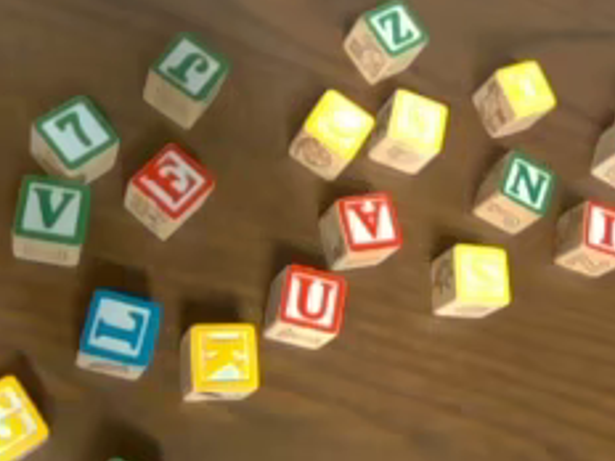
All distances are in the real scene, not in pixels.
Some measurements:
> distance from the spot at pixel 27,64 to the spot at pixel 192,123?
9 cm
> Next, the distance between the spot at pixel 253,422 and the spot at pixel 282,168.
14 cm
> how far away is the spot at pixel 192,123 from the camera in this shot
45 cm
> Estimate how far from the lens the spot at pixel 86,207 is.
39 cm
